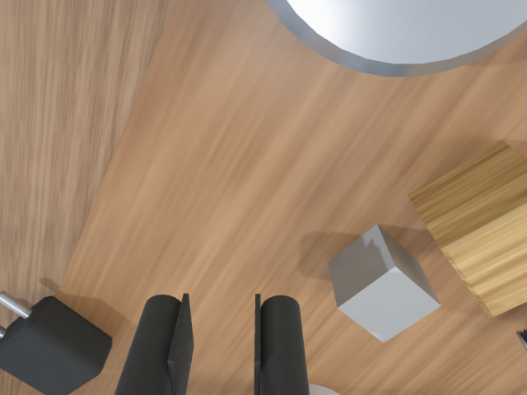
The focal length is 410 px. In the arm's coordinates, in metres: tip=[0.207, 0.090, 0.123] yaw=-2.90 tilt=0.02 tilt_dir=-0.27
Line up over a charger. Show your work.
Charger: at (51, 346)
Spot straight below the gripper: (233, 239)
Offset right in the picture: about -0.075 m
Offset up in the picture: about -0.040 m
Picture right, in the arm's axes = (cos(yaw), sin(yaw)) = (cos(-2.90), sin(-2.90)) = (-0.971, -0.239)
Picture up, in the arm's axes = (-sin(yaw), cos(yaw)) = (0.239, -0.971)
Move = offset right * picture right + offset up * picture up = -0.075 * (-0.971, -0.239) + (-0.040) * (0.239, -0.971) = (0.063, 0.057) m
New position = tip + move = (0.207, 0.090) + (0.063, 0.057) = (0.270, 0.147) m
Length of the move = sqrt(0.063^2 + 0.057^2) = 0.085 m
Lined up before the move (within 0.02 m)? 0.085 >= 0.02, so no
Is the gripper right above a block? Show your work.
Block: at (381, 285)
Spot straight below the gripper: (233, 239)
Offset right in the picture: about 0.055 m
Offset up in the picture: about 0.000 m
Picture right, in the arm's axes = (cos(yaw), sin(yaw)) = (cos(-2.90), sin(-2.90)) = (-0.971, -0.239)
Picture up, in the arm's axes = (-sin(yaw), cos(yaw)) = (0.239, -0.971)
Move = offset right * picture right + offset up * picture up = 0.055 * (-0.971, -0.239) + 0.000 * (0.239, -0.971) = (-0.053, -0.013) m
New position = tip + move = (0.207, 0.090) + (-0.053, -0.013) = (0.154, 0.077) m
Length of the move = sqrt((-0.053)^2 + (-0.013)^2) = 0.055 m
Lined up (within 0.02 m)? 0.055 >= 0.02, so no
